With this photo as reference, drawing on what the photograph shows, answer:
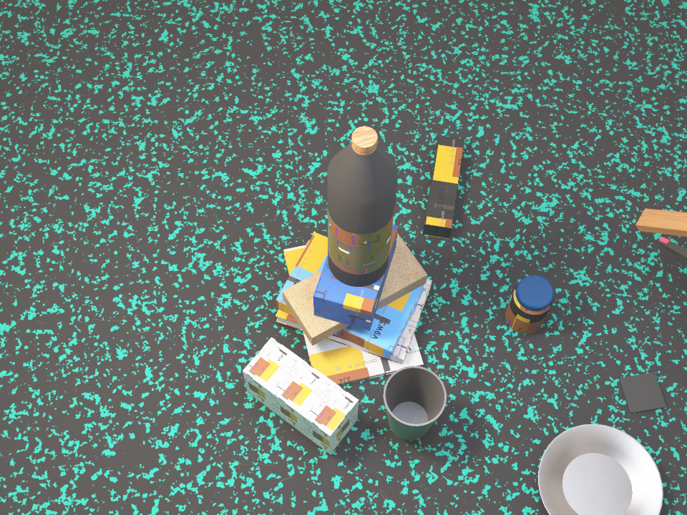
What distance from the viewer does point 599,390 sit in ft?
4.820

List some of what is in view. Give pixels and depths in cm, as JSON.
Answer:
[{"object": "tile", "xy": [642, 393], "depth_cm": 146.3}]

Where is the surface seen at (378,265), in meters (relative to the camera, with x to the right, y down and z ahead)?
(0.048, 0.010, 1.322)

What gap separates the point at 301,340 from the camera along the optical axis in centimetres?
150.2

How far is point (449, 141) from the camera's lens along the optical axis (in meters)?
1.638

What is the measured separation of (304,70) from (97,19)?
41.2cm

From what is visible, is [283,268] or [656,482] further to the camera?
[283,268]

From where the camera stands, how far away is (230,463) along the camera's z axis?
4.627 ft

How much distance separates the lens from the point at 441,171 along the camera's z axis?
1.610 metres

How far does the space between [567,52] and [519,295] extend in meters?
0.581

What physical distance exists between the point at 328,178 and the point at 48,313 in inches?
23.60

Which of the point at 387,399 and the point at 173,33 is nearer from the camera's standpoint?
the point at 387,399

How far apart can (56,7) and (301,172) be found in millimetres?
601

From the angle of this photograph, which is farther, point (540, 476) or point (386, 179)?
point (540, 476)

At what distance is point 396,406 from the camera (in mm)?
1450

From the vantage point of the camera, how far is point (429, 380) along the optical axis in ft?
4.519

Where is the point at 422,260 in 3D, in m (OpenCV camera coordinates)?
(0.131, 0.004, 1.572)

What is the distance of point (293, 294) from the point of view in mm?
1433
